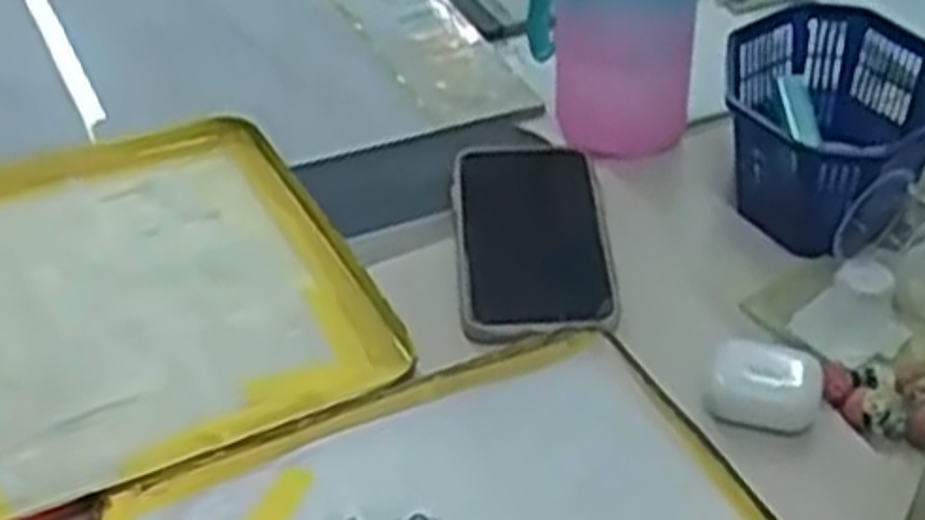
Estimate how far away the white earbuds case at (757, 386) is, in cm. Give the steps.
Edges: (706, 388), (822, 388)
Physical size ≈ 5.5 cm
Size in the image = 822 − 706 = 116 px
Focal length ≈ 1250 px
Depth = focal length × physical size ÷ size in the image = 1250 × 5.5 ÷ 116 = 59.3 cm
